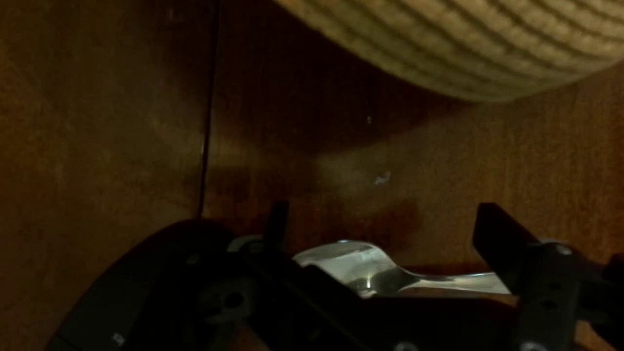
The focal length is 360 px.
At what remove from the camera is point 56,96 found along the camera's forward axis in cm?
16.0

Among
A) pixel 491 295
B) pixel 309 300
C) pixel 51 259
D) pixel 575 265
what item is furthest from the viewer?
pixel 491 295

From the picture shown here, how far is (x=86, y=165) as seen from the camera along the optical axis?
16.1cm

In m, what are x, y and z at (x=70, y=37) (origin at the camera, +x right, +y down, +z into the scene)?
(-0.110, -0.063, 0.162)

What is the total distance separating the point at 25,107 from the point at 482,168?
22.7cm

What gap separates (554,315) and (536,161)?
15.4cm

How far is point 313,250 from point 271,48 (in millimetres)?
104

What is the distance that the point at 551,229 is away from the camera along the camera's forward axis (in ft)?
0.683

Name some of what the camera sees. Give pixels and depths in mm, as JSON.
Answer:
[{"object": "spoon", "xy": [375, 273], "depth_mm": 179}]

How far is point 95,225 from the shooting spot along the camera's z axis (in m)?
0.162

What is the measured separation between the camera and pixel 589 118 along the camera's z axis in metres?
0.216

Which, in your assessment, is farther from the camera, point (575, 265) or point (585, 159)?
point (585, 159)

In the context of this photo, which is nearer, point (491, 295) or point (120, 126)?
point (120, 126)

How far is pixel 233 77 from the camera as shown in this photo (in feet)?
0.575

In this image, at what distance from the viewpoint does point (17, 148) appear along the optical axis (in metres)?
0.156

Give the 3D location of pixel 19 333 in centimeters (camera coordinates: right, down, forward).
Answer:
(-12.8, 6.8, 15.6)

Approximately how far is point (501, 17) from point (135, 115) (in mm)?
152

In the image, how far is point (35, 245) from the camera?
15.7 centimetres
